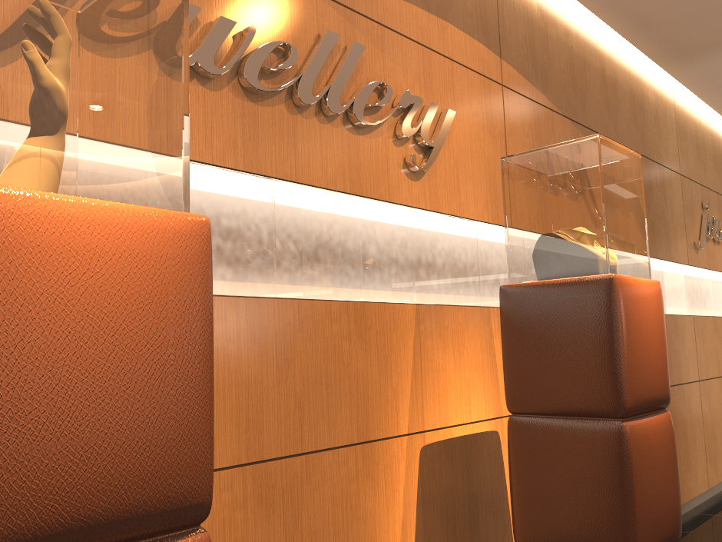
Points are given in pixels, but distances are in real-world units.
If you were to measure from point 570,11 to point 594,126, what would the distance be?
729 mm

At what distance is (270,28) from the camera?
234 centimetres

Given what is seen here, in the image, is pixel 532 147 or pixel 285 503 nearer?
pixel 285 503

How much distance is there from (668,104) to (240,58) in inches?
174

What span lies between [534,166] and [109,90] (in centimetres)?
186

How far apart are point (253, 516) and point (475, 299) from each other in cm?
149

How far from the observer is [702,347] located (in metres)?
5.51

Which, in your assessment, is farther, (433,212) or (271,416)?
(433,212)

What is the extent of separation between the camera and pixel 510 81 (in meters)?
3.58

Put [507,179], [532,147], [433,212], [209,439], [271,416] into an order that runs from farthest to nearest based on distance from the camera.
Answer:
1. [532,147]
2. [433,212]
3. [507,179]
4. [271,416]
5. [209,439]

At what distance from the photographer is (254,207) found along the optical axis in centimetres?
222

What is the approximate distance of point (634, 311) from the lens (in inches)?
93.0

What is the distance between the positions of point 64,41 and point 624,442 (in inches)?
79.8

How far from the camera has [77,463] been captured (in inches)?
35.0

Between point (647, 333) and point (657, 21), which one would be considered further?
point (657, 21)

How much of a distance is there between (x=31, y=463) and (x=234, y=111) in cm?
154

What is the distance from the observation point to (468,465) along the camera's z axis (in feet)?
9.67

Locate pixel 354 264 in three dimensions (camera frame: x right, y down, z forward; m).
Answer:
(-0.02, -0.02, 2.54)

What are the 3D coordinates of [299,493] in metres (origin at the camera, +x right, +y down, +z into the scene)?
(-0.20, 0.73, 2.23)

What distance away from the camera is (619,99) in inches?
186

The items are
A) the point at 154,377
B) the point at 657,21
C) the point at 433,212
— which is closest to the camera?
the point at 154,377

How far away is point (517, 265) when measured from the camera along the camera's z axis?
2.59 m

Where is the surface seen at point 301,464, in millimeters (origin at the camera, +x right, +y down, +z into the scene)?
(-196, 638, 2247)
